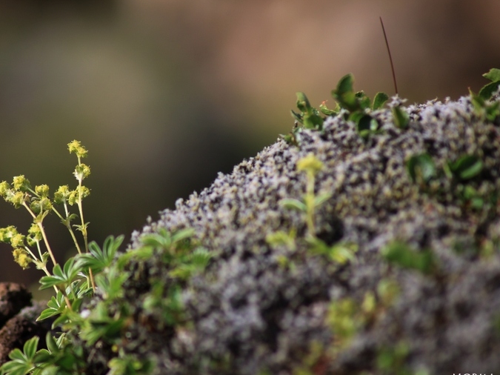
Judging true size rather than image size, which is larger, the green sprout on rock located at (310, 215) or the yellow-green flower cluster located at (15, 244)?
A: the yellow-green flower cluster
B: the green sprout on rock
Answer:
B
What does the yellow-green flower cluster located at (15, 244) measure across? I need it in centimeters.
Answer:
1.4 cm.
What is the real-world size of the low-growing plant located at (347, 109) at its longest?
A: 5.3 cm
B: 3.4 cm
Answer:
A
